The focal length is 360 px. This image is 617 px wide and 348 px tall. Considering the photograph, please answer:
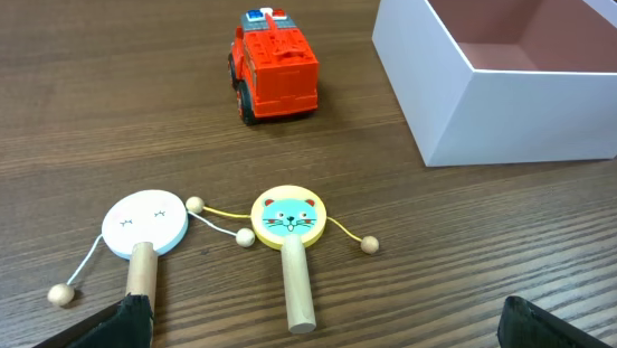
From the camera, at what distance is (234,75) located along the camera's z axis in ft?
1.054

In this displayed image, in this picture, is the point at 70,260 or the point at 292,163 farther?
the point at 292,163

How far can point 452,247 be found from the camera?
250 millimetres

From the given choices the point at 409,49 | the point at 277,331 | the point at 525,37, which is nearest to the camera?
the point at 277,331

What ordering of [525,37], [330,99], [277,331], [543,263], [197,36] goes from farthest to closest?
1. [525,37]
2. [197,36]
3. [330,99]
4. [543,263]
5. [277,331]

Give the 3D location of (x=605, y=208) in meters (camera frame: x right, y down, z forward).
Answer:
(0.245, 0.028, 0.284)

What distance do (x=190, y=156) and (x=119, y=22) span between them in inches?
8.19

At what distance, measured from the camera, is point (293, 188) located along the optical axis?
0.261m

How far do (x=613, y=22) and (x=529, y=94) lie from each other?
6.55 inches

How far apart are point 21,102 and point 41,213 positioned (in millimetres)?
120

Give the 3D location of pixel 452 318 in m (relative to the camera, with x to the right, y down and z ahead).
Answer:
(0.089, 0.090, 0.218)

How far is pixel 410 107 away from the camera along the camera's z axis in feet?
1.036

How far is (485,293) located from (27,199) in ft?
1.017

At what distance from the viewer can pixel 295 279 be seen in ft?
0.693

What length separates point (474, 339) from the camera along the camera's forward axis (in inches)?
8.28

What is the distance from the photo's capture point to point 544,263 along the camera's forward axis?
0.810 ft

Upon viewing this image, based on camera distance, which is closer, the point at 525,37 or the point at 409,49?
the point at 409,49

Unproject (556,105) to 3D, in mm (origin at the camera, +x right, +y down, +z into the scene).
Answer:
(183, -50, 258)

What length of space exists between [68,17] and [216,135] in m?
0.233

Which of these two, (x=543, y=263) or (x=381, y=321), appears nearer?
(x=381, y=321)

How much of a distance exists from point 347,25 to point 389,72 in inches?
4.19

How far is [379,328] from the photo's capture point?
0.211 metres

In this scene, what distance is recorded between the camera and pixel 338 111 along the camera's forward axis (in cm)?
33.0
